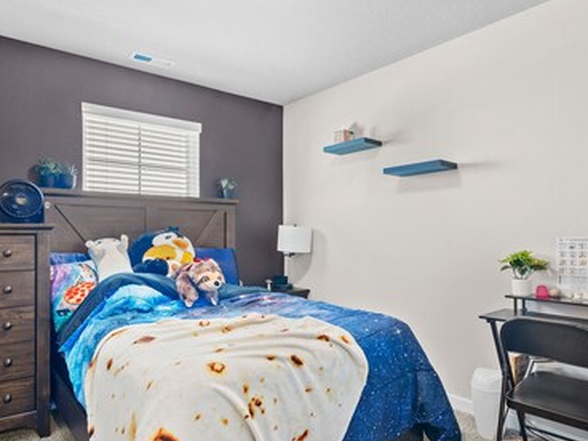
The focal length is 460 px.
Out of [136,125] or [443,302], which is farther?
[136,125]

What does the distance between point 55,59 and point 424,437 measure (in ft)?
11.8

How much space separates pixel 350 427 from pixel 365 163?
2339 mm

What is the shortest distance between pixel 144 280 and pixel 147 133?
169 centimetres

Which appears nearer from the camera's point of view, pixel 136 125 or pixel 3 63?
pixel 3 63

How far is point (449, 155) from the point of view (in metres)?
3.21

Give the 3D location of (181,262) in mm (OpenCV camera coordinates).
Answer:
(-825, 314, 3434)

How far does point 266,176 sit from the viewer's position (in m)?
4.65

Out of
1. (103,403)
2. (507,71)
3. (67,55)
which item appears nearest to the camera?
(103,403)

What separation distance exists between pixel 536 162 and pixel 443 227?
770mm

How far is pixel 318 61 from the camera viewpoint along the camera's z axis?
3.61 m

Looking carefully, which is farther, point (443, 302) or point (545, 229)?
point (443, 302)

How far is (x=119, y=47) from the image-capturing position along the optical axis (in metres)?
3.40

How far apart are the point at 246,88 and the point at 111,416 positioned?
10.6ft

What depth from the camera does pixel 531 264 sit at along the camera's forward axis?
256cm

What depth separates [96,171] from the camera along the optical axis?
12.1ft

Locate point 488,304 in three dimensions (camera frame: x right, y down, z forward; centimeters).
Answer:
(129, 55, 295)

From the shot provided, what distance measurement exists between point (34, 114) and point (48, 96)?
0.17 m

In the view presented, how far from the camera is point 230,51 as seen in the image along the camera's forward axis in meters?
3.45

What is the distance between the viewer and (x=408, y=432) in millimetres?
2371

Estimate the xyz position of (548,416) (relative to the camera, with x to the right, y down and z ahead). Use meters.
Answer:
(1.10, 0.84, 1.90)

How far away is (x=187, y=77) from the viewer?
13.2 feet

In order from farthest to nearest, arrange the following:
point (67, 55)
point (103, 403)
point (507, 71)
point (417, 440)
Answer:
1. point (67, 55)
2. point (507, 71)
3. point (417, 440)
4. point (103, 403)
